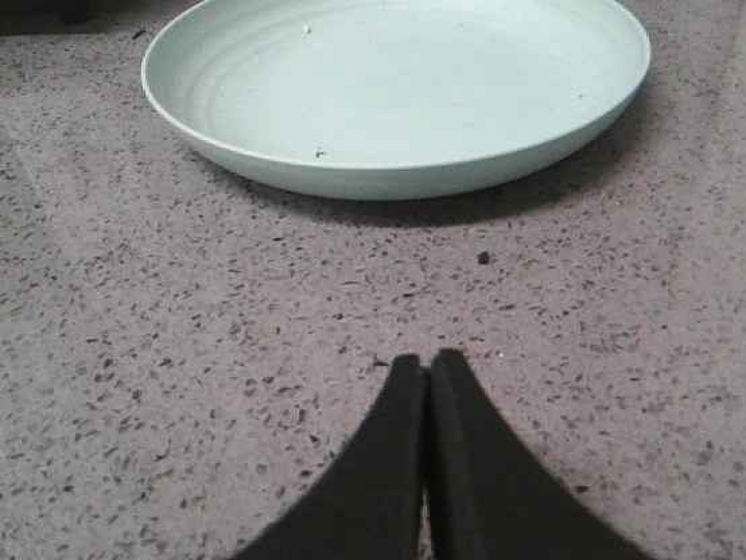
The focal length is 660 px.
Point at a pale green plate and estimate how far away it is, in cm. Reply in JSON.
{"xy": [397, 76], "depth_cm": 29.5}
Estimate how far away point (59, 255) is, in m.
0.208
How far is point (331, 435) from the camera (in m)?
0.154
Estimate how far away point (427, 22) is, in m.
0.338
